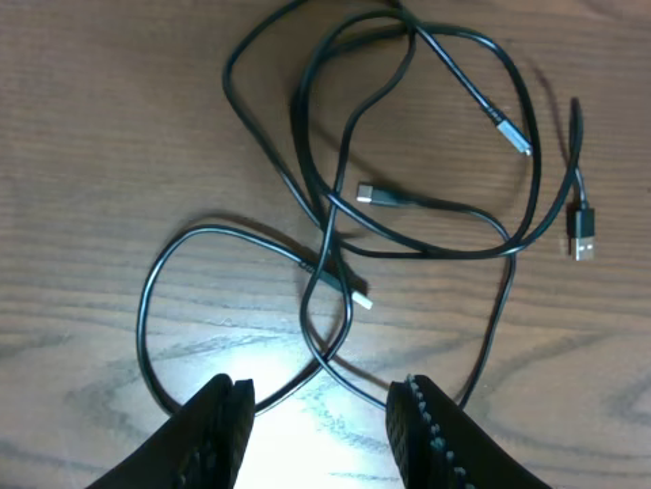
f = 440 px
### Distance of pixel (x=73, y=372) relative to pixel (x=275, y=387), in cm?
10.4

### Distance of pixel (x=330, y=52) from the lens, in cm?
22.5

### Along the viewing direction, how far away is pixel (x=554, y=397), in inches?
10.3

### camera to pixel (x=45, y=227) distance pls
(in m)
0.214

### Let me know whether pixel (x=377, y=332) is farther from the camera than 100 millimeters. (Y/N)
Y.

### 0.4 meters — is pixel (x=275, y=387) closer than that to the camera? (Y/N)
Y.

